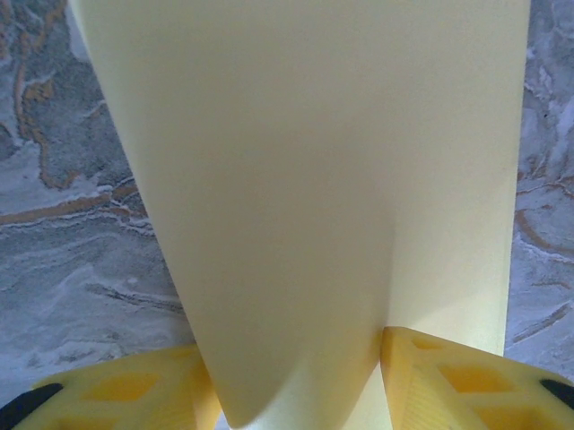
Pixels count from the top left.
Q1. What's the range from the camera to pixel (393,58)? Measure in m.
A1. 0.07 m

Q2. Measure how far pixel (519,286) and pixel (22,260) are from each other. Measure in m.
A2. 0.13 m

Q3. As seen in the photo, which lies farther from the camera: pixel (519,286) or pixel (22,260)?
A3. pixel (519,286)

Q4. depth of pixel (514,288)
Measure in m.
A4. 0.11 m

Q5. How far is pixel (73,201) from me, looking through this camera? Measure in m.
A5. 0.07 m

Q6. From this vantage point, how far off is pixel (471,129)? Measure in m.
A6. 0.08 m

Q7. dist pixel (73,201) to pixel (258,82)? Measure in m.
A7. 0.04 m

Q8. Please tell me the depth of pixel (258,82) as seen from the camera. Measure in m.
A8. 0.07 m

